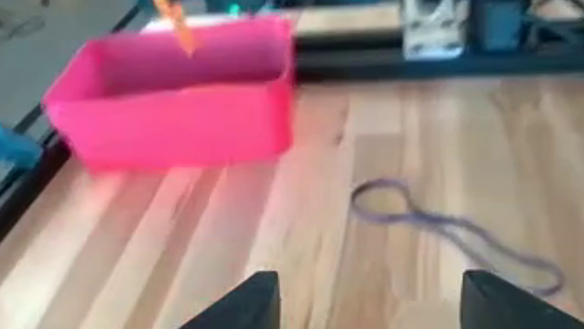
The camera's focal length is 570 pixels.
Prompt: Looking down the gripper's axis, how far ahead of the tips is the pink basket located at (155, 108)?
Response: Roughly 0.308 meters.

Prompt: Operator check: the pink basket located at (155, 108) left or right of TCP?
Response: The answer is left.

